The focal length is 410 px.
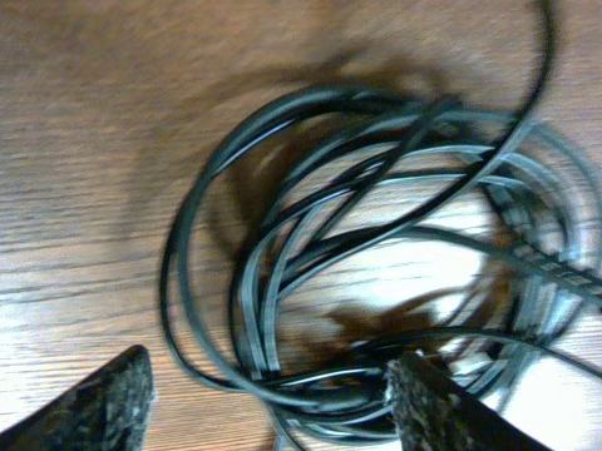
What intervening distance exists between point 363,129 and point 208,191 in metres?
0.048

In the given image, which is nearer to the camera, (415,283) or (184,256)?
(184,256)

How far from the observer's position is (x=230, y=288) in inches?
5.16

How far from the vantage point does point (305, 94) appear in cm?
11.2

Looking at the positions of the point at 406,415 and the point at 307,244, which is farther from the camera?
the point at 307,244

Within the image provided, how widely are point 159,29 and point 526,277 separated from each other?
0.145 meters

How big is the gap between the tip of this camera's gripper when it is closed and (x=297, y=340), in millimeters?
52

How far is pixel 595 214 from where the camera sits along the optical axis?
0.497 feet

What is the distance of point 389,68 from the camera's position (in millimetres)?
118

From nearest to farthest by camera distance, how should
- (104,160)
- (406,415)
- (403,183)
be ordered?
1. (406,415)
2. (104,160)
3. (403,183)

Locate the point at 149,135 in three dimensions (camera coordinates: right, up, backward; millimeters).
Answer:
(-42, 25, -112)

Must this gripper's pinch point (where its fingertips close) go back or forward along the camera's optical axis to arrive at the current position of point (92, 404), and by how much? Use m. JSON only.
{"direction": "back", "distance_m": 0.031}

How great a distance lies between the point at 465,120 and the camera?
123mm

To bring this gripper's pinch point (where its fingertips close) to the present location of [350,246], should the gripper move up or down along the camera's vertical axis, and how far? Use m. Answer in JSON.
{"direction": "up", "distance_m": 0.028}

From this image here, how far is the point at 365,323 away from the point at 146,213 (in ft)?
0.281

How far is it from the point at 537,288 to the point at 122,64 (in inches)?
6.05

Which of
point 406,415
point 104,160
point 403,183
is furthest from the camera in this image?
point 403,183

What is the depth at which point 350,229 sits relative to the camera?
0.441ft

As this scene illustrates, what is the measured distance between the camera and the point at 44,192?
0.112 m

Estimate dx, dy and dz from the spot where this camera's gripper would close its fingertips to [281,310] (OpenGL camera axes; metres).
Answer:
(-0.001, 0.005, -0.046)

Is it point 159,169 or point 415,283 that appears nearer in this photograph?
point 159,169

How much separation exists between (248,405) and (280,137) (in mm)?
102

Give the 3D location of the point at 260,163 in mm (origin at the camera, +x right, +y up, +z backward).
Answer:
(-12, 18, -121)

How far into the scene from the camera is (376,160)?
4.77 inches

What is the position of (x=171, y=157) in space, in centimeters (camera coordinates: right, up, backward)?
(-3.7, 2.0, -11.5)

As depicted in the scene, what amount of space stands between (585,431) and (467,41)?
191 mm

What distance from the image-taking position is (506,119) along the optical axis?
127mm
